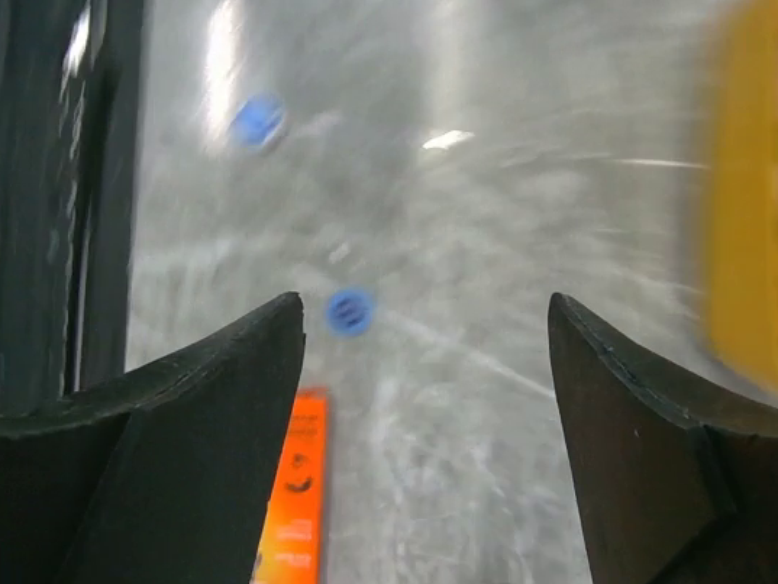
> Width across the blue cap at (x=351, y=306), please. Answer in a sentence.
The real-world width of the blue cap at (x=351, y=306) is close to 3.3 centimetres.
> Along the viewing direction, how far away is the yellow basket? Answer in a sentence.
Measured from the camera, the yellow basket is 34.0 centimetres away.
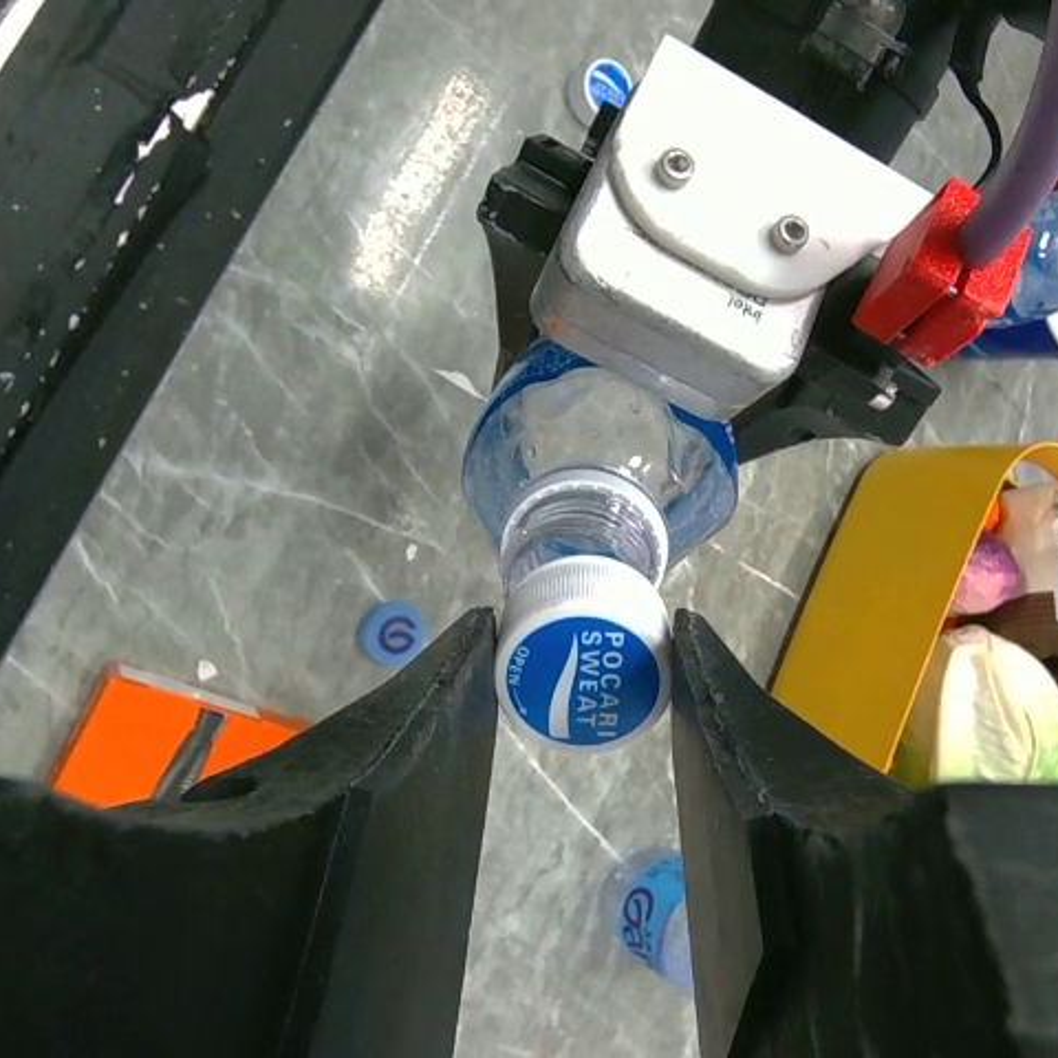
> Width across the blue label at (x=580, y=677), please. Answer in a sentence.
The real-world width of the blue label at (x=580, y=677) is close to 2.3 centimetres.
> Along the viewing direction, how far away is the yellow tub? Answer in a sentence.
Measured from the camera, the yellow tub is 51.8 centimetres away.
